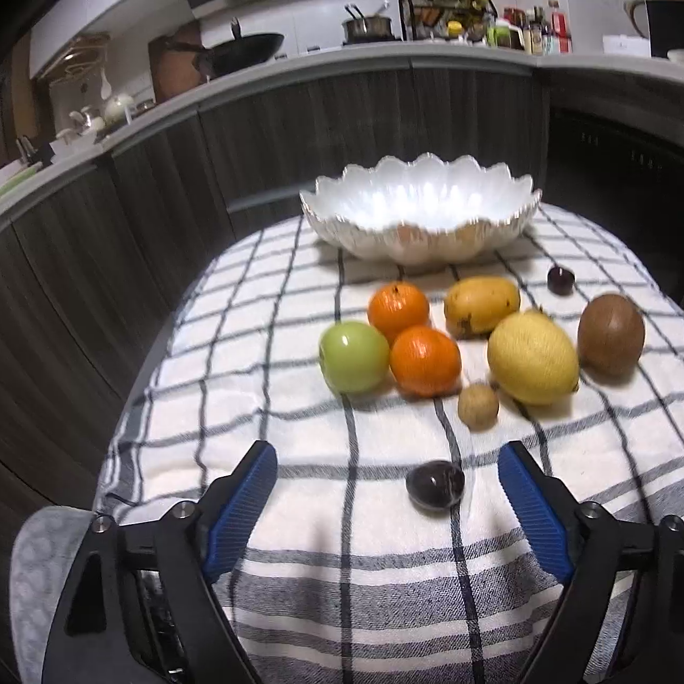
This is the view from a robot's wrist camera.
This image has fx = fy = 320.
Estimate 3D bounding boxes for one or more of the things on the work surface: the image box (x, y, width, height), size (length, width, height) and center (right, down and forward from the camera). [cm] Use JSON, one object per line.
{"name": "dark cherry", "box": [406, 460, 59, 51], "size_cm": [2.8, 2.4, 2.2], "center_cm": [4.6, 7.6, 14.7]}
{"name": "yellow lemon", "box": [487, 310, 92, 95], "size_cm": [5.5, 4.2, 4.9], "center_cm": [11.3, 1.8, 17.2]}
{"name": "small brown longan", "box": [458, 384, 41, 47], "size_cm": [2.4, 1.9, 2.0], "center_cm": [8.0, 4.1, 17.8]}
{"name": "green apple", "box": [319, 321, 71, 73], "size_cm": [4.3, 3.3, 4.2], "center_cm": [1.0, 1.7, 20.8]}

